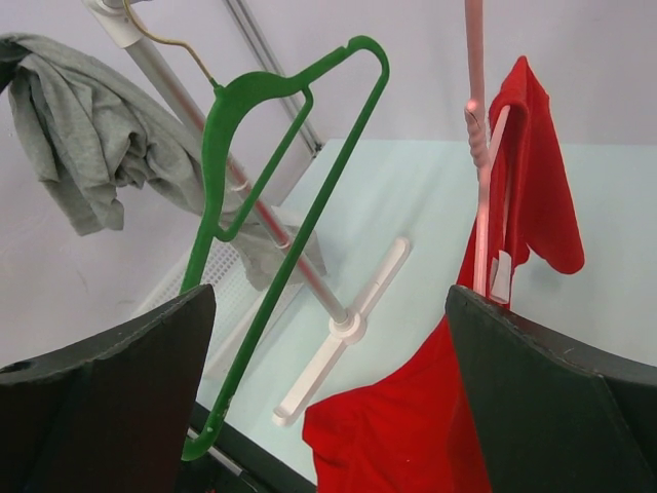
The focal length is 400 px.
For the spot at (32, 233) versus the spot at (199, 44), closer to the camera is the spot at (32, 233).
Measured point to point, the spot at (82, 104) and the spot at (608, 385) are 55.1 centimetres apart.
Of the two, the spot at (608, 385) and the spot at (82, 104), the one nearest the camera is the spot at (608, 385).
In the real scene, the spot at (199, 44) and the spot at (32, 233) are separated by 49.1 centimetres, point to point.
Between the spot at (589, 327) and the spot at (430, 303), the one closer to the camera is the spot at (589, 327).
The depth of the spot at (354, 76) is 87.1 centimetres.
